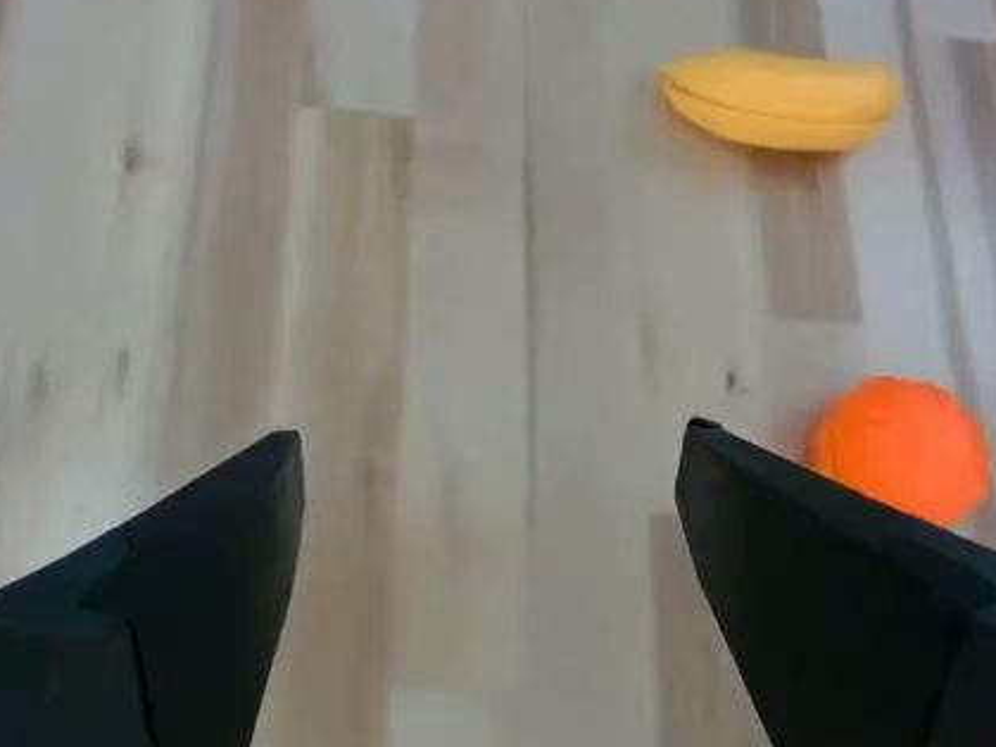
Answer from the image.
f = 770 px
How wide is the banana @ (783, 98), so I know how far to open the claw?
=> 3.5 cm
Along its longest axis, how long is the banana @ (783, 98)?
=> 8.8 cm
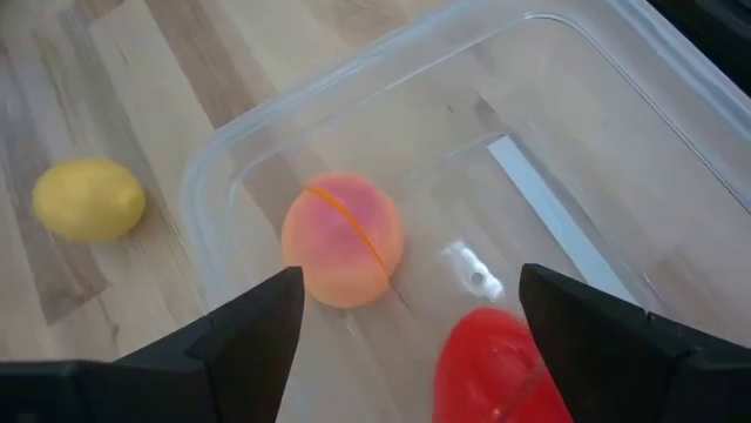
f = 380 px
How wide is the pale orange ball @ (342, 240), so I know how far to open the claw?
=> 4.8 cm
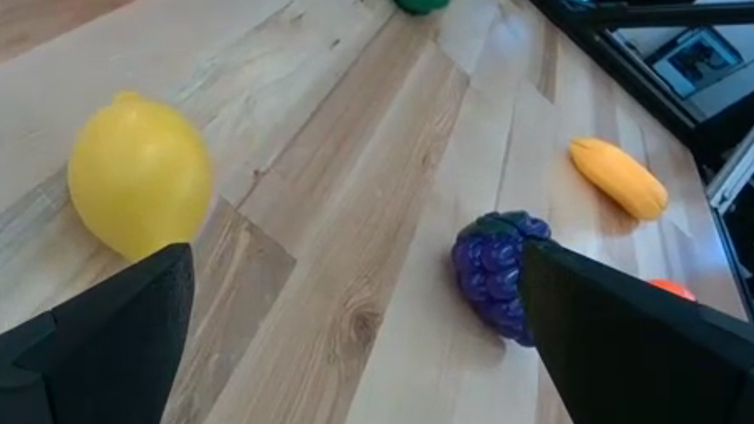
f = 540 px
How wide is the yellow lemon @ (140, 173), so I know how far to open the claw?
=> 4.6 cm
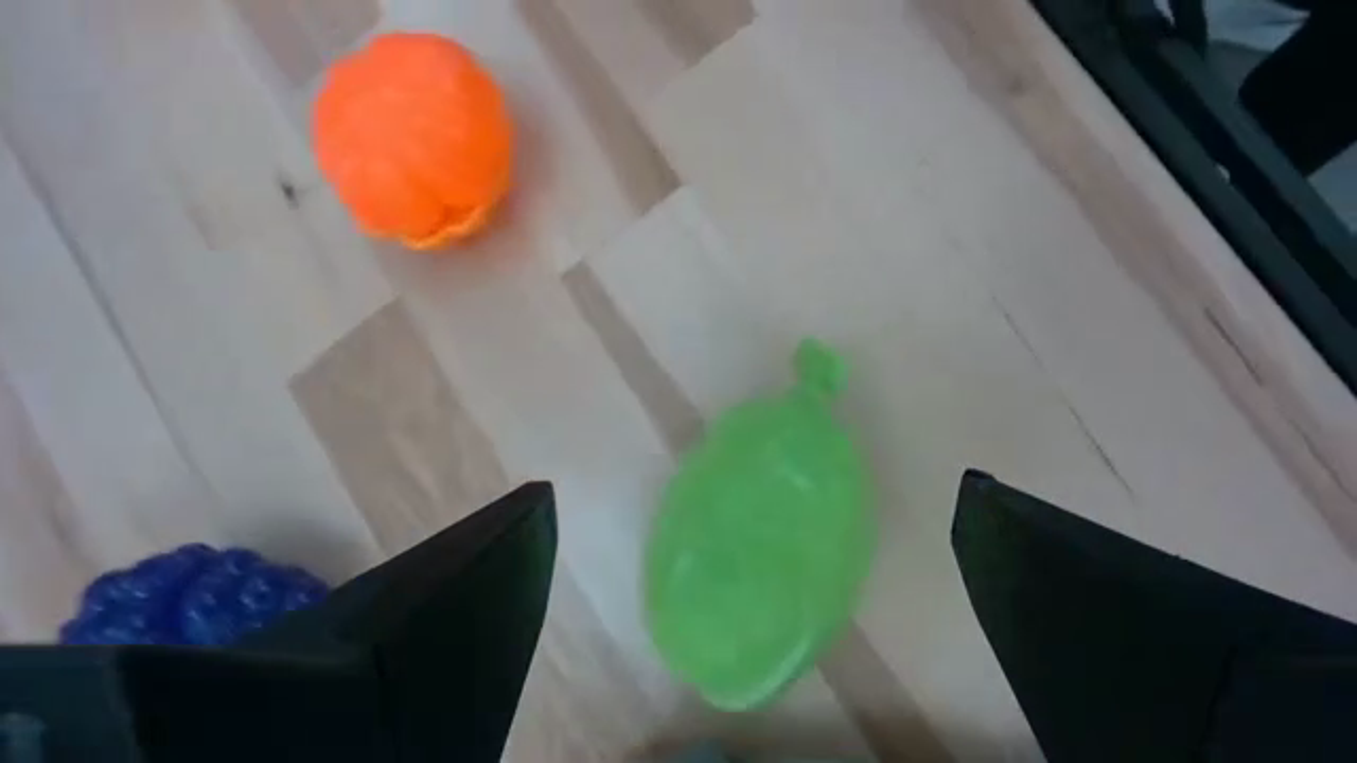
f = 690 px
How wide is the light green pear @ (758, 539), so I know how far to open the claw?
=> 6.4 cm
